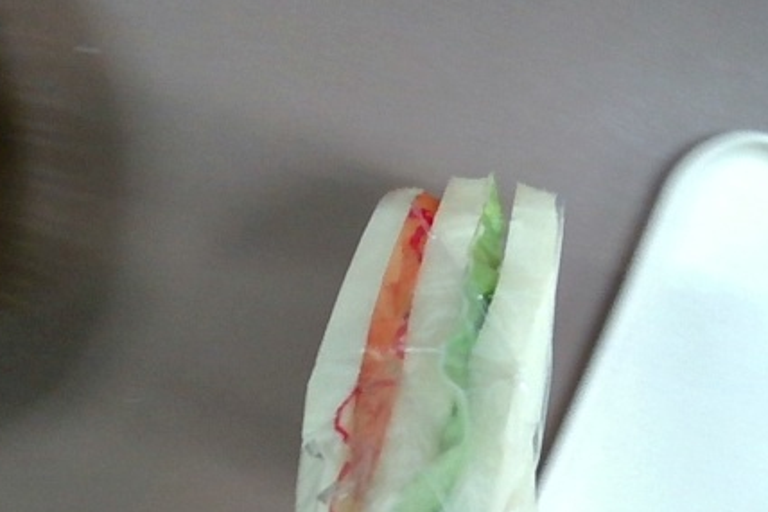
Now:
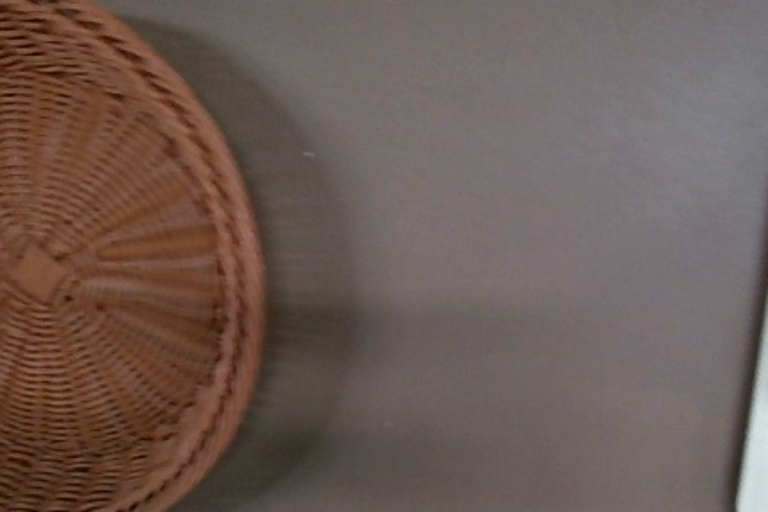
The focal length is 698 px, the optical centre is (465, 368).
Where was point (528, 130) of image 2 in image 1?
[368, 105]
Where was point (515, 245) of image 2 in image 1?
[325, 236]
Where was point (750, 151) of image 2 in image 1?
[613, 207]
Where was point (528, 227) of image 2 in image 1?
[344, 220]
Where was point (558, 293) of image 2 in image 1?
hidden
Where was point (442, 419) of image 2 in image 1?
[202, 410]
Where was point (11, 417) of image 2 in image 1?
out of view
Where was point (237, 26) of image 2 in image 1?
out of view
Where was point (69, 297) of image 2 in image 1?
out of view
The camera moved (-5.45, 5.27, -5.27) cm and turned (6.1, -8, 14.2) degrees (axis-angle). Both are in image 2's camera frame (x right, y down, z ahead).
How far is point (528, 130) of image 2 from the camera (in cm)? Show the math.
Match in image 1: (368, 105)
Lens distortion: small
Without the rotation = (368, 105) rotated by (-6.1, 8, -14.2) degrees = (417, 208)
Parallax in x = 417 - 528 = -111 px
Pixels from centre = 417 - 465 = -48 px
Depth = (focal length * move right - pixels from centre * move ahead) / parallax = (698 * (-5.45) - (-48) * (-5.27)) / (-111) = (-3804.1 - 252.96) / (-111) = -4057.06 / (-111) = 36.6 cm
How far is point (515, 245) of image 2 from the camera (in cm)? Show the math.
Match in image 1: (325, 236)
Lens distortion: small
Without the rotation = (325, 236) rotated by (-6.1, 8, -14.2) degrees = (406, 338)
Parallax in x = 406 - 515 = -109 px
Pixels from centre = 406 - 465 = -59 px
Depth = (focal length * move right - pixels from centre * move ahead) / parallax = (698 * (-5.45) - (-59) * (-5.27)) / (-109) = (-3804.1 - 310.93) / (-109) = -4115.03 / (-109) = 37.8 cm
